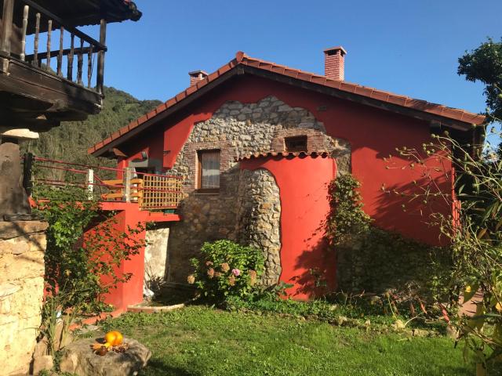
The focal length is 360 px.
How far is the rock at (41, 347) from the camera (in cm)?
447.3
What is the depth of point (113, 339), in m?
4.797
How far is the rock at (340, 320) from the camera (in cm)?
638.3
